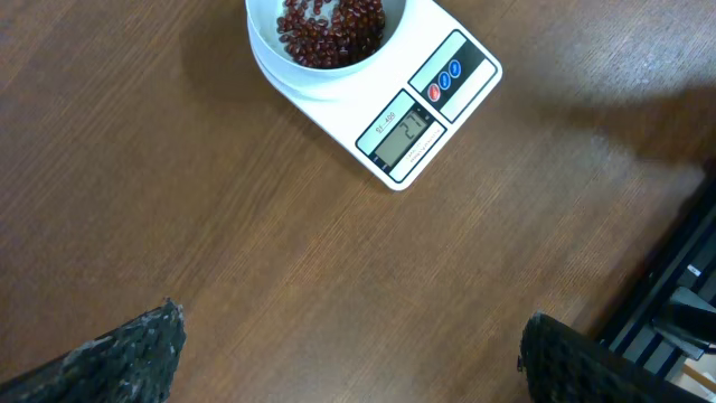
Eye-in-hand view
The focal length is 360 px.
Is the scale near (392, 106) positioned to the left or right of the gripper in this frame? Right.
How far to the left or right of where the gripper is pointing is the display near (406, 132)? That's 4.3 centimetres right.
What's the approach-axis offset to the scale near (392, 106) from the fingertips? Around 26.0 centimetres forward.
